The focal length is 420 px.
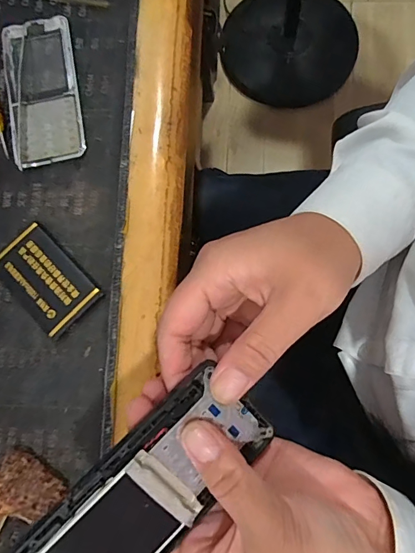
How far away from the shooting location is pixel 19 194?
33.3 cm

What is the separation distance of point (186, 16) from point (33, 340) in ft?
0.97

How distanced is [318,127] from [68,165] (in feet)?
3.02

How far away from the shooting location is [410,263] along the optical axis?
258 millimetres

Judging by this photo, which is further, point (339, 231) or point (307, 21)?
point (307, 21)

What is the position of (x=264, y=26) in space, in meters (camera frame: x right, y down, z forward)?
(0.156, -0.685, 1.093)

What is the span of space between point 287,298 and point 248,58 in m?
1.09

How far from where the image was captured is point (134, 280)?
0.32m

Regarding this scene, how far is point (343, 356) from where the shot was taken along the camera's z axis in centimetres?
36.6

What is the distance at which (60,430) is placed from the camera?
308mm

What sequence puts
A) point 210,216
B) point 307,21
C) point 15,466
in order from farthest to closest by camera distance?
point 307,21, point 210,216, point 15,466

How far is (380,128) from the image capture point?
257mm

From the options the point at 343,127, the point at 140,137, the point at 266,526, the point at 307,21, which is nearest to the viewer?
the point at 266,526

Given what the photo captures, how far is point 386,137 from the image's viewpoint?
0.26m

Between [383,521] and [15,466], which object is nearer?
[383,521]

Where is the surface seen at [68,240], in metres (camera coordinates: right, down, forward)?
(-0.106, -0.029, 0.324)

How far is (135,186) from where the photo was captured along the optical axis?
324 millimetres

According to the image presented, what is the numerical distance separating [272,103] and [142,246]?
955mm

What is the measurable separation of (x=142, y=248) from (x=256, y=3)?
1134mm

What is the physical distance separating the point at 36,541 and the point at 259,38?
1.19 metres

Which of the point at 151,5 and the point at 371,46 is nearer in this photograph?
the point at 151,5

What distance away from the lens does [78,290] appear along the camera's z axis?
0.31m

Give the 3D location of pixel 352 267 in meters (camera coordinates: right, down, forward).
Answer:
(0.075, -0.005, 0.214)
